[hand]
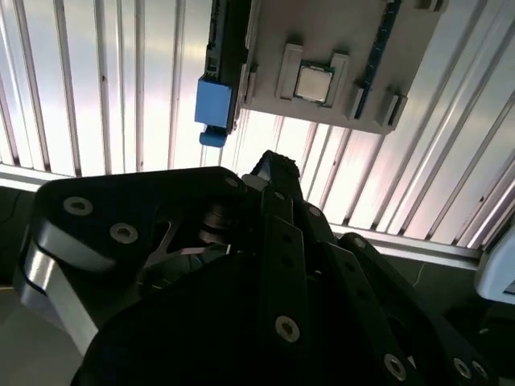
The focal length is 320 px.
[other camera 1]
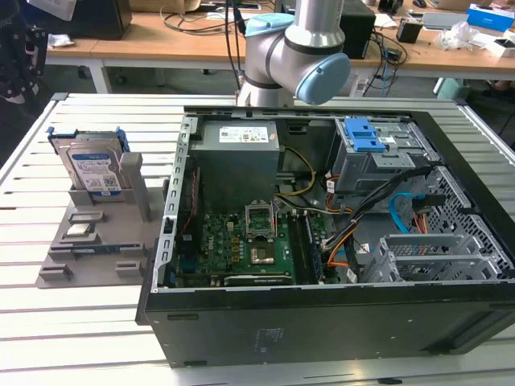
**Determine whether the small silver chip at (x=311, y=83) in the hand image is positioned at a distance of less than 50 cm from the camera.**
yes

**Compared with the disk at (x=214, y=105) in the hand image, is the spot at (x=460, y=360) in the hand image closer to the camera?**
yes

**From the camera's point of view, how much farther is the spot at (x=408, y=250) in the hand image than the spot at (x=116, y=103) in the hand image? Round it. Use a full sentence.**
From the viewpoint, the spot at (x=408, y=250) in the hand image is farther than the spot at (x=116, y=103) in the hand image by approximately 9 cm.

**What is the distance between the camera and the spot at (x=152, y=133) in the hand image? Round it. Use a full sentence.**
The spot at (x=152, y=133) in the hand image appears at a camera distance of 38 cm.

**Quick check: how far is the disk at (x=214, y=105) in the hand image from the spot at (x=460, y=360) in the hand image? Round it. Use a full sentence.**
In the real scene, the disk at (x=214, y=105) in the hand image and the spot at (x=460, y=360) in the hand image are separated by 17 cm, point to point.

